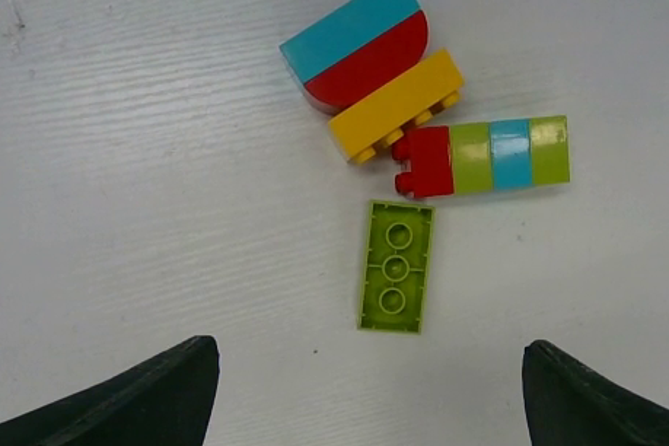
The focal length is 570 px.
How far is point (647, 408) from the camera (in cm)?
9.7
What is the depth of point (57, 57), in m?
0.263
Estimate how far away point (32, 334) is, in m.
0.278
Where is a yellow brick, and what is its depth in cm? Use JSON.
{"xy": [426, 88], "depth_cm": 25.7}
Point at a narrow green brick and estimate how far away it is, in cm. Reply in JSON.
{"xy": [400, 226], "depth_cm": 28.4}
